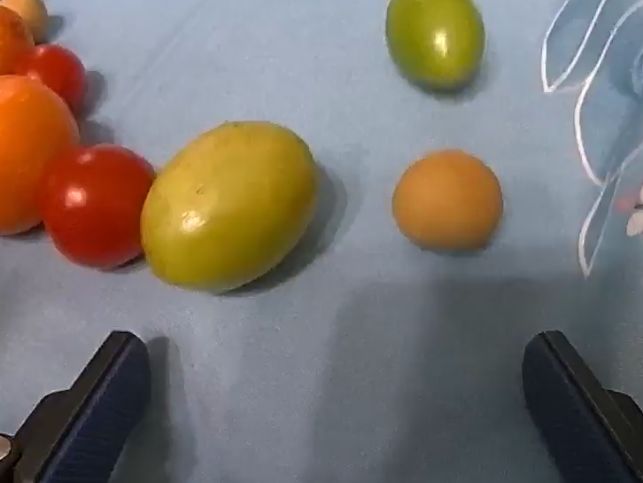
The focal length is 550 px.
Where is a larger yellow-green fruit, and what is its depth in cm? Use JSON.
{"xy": [230, 203], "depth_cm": 11.6}
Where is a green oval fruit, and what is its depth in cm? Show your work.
Location: (431, 19)
Endpoints: (386, 35), (484, 35)
Size in the image = 484 - 386 = 98 px
Real size: about 3.2 cm
Depth = focal length * real size / size in the image = 550 * 3.2 / 98 = 18.0 cm
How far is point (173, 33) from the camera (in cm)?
20.5
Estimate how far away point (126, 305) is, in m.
0.128
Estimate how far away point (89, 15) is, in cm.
21.6
